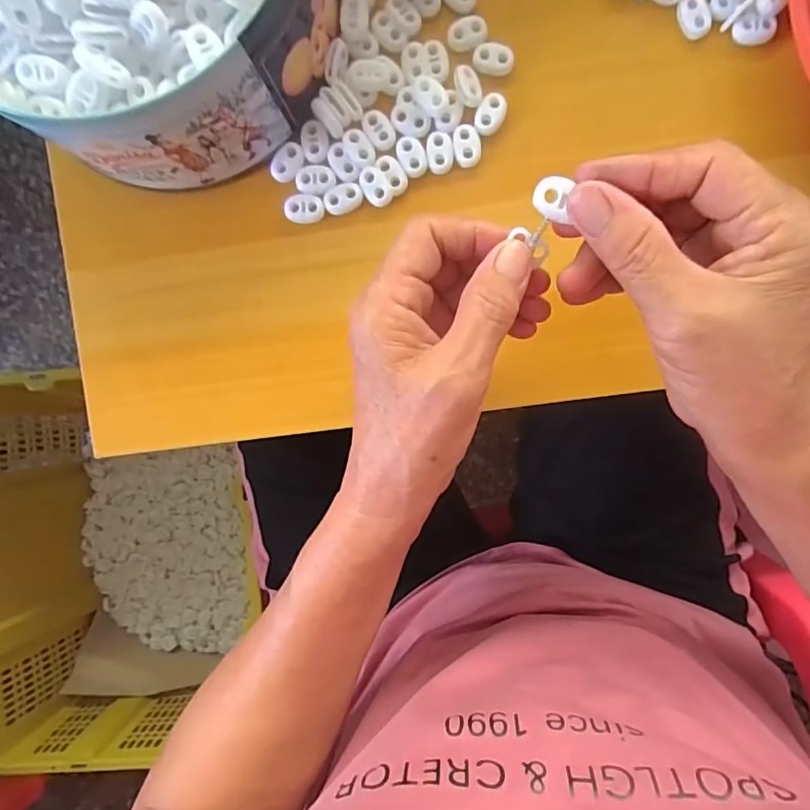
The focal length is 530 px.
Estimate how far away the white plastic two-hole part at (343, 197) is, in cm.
30.0
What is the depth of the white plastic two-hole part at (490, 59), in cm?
29.3
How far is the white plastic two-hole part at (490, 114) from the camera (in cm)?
29.5
